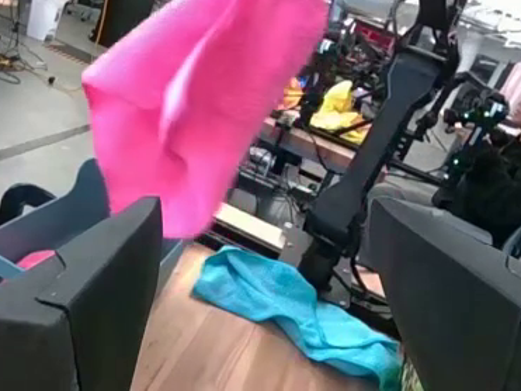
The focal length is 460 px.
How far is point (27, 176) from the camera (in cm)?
260.4
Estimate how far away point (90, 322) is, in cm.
6.3
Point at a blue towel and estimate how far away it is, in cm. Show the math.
Position in the image: (250, 284)
Opposite edges: (207, 261), (399, 366)
Apparent span = sqrt((399 - 207)^2 + (366 - 261)^2) = 219 px
Actual span ≈ 29.9 cm
Depth = focal length * actual span / apparent span = 460 * 29.9 / 219 = 62.8 cm
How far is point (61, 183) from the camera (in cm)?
267.1
